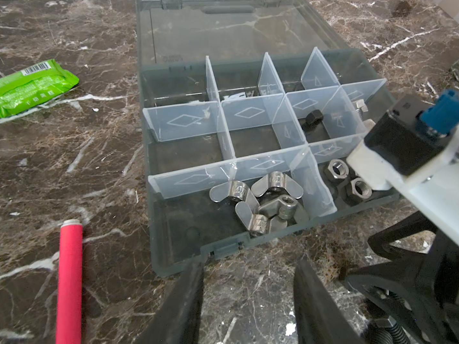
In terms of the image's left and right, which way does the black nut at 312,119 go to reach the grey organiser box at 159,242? left
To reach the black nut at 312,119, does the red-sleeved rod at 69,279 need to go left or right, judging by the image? right
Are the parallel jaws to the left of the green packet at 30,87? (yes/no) no
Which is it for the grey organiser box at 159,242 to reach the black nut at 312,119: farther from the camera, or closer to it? farther
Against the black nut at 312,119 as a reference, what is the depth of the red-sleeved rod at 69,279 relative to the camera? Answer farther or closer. closer
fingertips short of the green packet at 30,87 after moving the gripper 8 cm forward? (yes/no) yes
